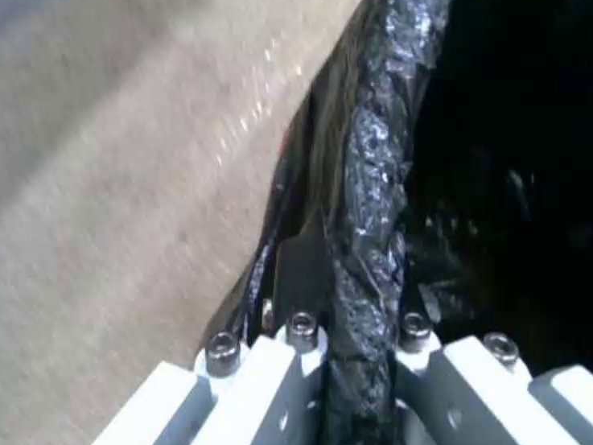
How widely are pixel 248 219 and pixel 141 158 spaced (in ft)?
0.354

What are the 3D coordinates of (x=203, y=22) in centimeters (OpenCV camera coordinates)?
(-10.0, -16.3, 42.9)

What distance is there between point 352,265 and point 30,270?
31.6 cm

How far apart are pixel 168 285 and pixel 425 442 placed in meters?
0.282

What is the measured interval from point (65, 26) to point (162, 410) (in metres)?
0.405

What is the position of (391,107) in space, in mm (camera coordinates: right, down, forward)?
(26, -23, 105)

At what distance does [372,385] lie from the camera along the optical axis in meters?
0.090

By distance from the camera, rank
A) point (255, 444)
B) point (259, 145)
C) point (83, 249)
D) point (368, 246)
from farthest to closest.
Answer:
point (259, 145), point (83, 249), point (368, 246), point (255, 444)

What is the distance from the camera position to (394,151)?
104 millimetres

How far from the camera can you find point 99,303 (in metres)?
0.321

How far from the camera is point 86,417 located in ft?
0.964

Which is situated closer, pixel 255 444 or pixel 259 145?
pixel 255 444

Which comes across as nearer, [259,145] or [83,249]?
[83,249]

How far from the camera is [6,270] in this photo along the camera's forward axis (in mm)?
313

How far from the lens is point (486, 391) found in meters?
0.074

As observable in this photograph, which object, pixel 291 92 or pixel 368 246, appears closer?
pixel 368 246

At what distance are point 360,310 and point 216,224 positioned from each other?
28.2cm

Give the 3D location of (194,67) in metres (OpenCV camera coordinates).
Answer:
(-0.106, -0.121, 0.410)

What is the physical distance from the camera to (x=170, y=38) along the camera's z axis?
0.413 m

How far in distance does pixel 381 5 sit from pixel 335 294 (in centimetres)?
6.5

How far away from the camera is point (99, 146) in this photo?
36.2 cm

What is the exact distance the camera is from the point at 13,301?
1.006ft

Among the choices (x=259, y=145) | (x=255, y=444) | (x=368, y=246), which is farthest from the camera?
(x=259, y=145)
